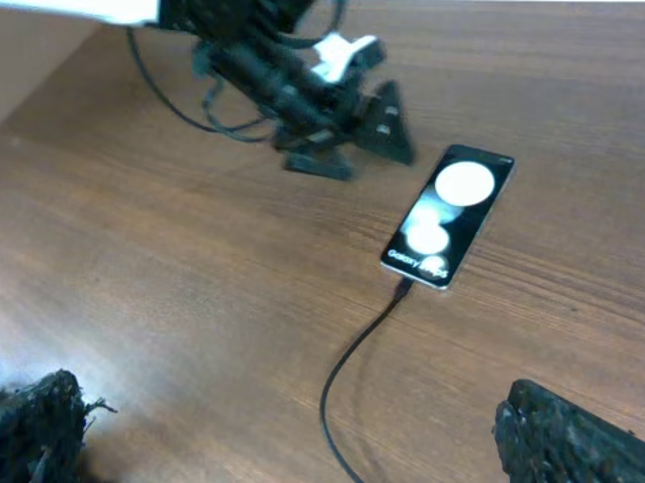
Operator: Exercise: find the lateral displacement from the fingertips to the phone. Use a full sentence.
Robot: The left/right gap between the gripper fingers and the phone measures 14.2 cm right.
